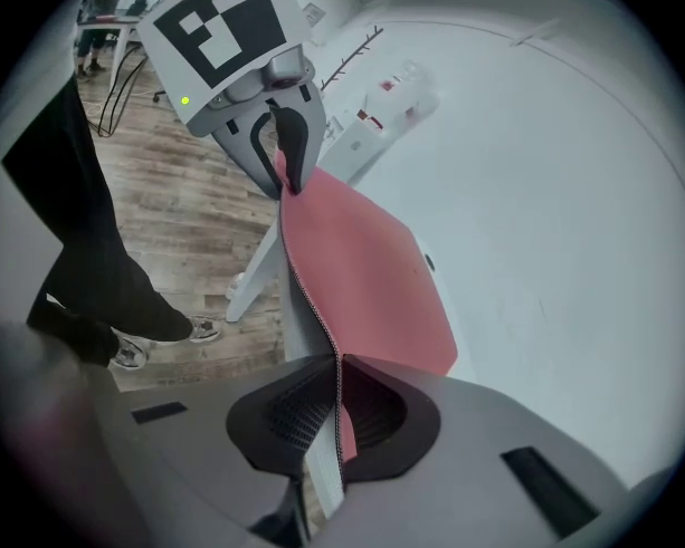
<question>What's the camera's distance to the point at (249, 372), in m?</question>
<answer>Roughly 0.643 m.</answer>
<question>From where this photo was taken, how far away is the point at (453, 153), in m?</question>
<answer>Its depth is about 0.608 m.</answer>
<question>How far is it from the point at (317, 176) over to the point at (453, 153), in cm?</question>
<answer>They're about 79.0 cm apart.</answer>
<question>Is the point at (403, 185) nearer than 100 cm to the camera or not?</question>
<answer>yes</answer>
